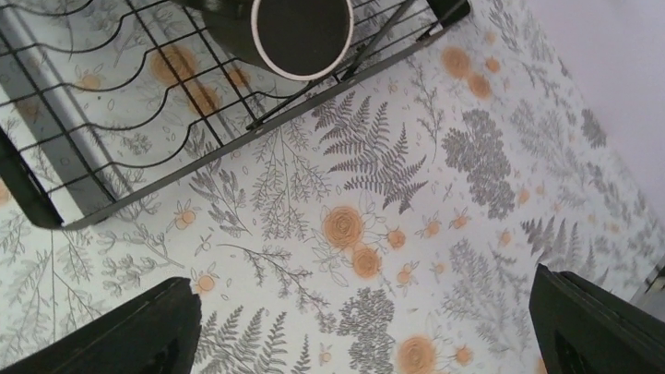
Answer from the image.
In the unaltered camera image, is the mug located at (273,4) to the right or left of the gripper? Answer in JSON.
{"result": "left"}

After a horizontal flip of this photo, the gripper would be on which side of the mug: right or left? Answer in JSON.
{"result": "left"}

